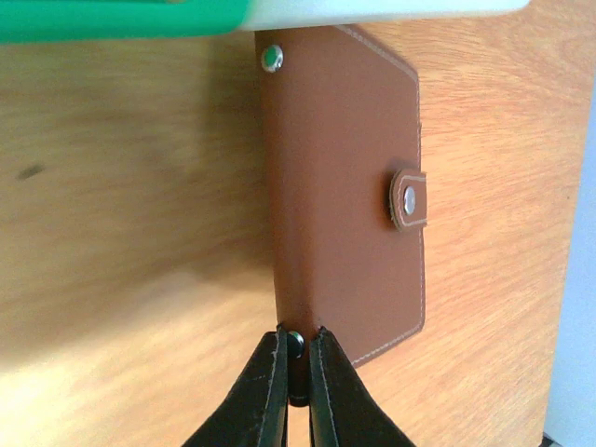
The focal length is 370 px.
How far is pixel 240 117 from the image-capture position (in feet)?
0.385

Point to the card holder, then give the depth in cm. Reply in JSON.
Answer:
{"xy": [340, 186], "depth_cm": 10.4}

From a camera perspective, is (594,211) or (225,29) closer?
(225,29)

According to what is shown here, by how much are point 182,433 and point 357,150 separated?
0.366ft

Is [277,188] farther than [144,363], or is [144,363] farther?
[144,363]

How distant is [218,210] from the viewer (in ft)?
0.389

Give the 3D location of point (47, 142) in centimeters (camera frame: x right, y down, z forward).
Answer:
(-6.2, -1.9, 9.0)

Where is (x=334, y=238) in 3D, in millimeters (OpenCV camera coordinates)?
(11, 5, 101)

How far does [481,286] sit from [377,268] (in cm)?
13.7

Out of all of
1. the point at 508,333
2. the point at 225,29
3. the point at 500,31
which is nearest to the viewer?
the point at 225,29

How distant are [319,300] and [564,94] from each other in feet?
0.831

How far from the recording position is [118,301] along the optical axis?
0.347 ft

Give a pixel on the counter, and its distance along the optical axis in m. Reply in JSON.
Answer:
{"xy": [121, 233], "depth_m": 0.103}

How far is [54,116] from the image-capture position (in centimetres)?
9.0

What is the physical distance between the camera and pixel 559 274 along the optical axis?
0.955 feet

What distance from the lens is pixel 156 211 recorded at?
108 millimetres

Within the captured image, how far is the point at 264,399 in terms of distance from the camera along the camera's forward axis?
0.061m

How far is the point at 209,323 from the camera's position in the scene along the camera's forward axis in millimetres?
124

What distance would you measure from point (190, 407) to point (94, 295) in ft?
0.174
